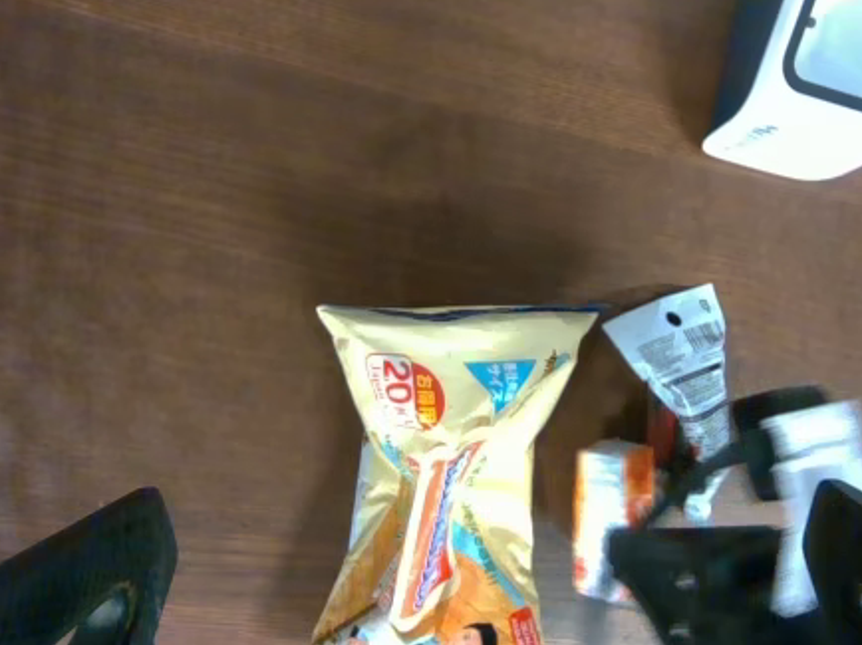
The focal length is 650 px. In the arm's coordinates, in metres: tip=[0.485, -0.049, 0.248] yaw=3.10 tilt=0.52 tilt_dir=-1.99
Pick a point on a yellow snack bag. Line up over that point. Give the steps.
Yellow snack bag: at (459, 372)
Where the gripper would land: (402, 382)
Gap right in the picture ≈ 0.026 m
Gap up in the picture ≈ 0.003 m
Picture right, in the arm's axes = (cos(yaw), sin(yaw)) = (cos(3.10), sin(3.10)) = (-0.999, 0.042)
Picture up, in the arm's axes = (-sin(yaw), cos(yaw)) = (-0.042, -0.999)
Move = gap right × picture right + gap up × picture up = 0.026 × (-0.999, 0.042) + 0.003 × (-0.042, -0.999) = (-0.026, -0.002) m
Goal = tip + move = (0.485, -0.049) + (-0.026, -0.002) = (0.459, -0.051) m
Length of the move = √((-0.026)² + (-0.002)²) = 0.026 m
Lined up before moving (within 0.02 m)? 0.026 ≥ 0.02, so no
